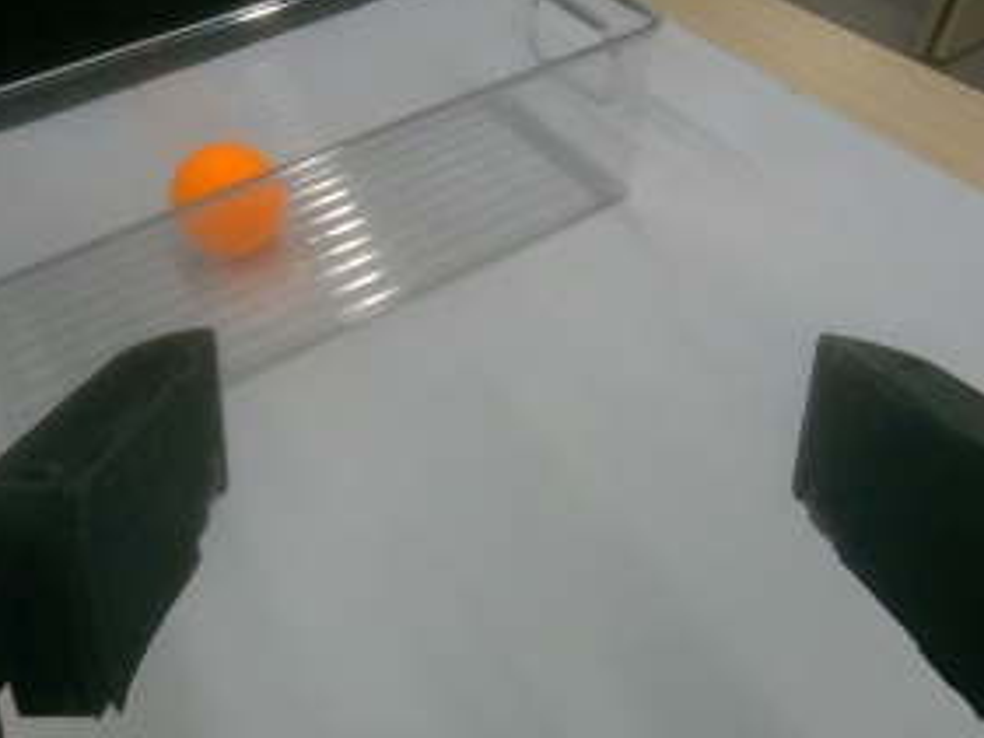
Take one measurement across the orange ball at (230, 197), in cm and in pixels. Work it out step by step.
Actual span: about 2.4 cm
Edges: (180, 222), (262, 182)
Span in pixels = sqrt((262 - 180)^2 + (222 - 182)^2) = 91 px
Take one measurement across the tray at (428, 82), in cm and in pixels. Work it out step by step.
Actual span: about 12.0 cm
Edges: (186, 30), (293, 352)
Span in pixels = sqrt((293 - 186)^2 + (352 - 30)^2) = 339 px
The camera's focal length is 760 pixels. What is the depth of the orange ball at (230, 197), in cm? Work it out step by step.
Distance from the camera = focal length * actual span / span in pixels = 760 * 2.4 / 91 = 20.0 cm
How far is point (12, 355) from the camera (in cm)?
20.6
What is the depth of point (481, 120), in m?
0.235
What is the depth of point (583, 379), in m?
0.246
